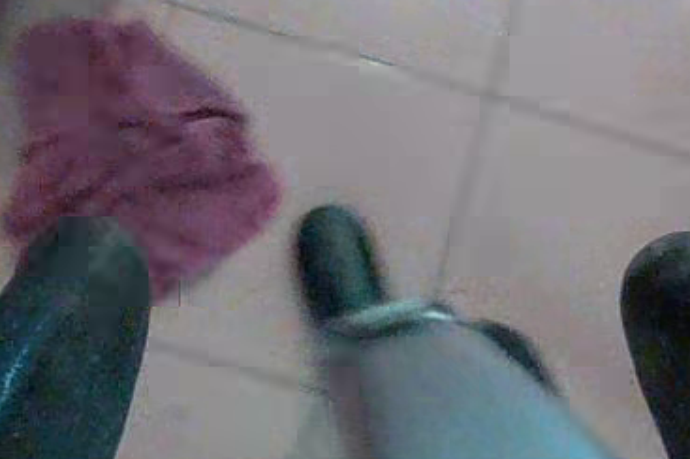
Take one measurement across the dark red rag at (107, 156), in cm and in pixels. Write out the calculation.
Real size ≈ 22.5 cm
Opposite edges: (19, 149), (272, 170)
Apparent size = √((272 − 19)² + (170 − 149)²) = 254 px
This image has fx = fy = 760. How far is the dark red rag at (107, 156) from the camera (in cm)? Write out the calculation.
Distance = focal length × real size / apparent size = 760 × 22.5 / 254 = 67.3 cm
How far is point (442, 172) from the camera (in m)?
0.68
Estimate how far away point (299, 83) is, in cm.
67.6
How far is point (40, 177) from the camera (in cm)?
66.5
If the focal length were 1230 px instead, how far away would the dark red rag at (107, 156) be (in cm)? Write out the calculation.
Distance = focal length × real size / apparent size = 1230 × 22.5 / 254 = 109.0 cm
